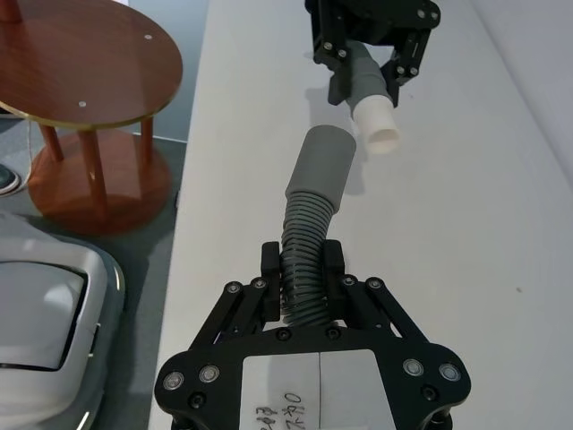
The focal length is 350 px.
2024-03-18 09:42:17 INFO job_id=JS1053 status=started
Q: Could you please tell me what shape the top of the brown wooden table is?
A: The top of the brown wooden table is round.
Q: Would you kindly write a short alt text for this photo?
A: Two black robotic grippers hold grey tubular parts above a white surface, with a brown wooden table off to the left.
Q: Need depth of the round wooden side table seen at (x=89, y=62) from the camera. Measure in m.
A: Roughly 0.515 m from the viewpoint.
Q: Tell me the distance from the camera to the spot at pixel (x=369, y=236). Measure in m.
A: I'd say 0.353 m.
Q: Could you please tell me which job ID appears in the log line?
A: JS1053
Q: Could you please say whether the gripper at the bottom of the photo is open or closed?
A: It is closed around a ribbed grey hose.
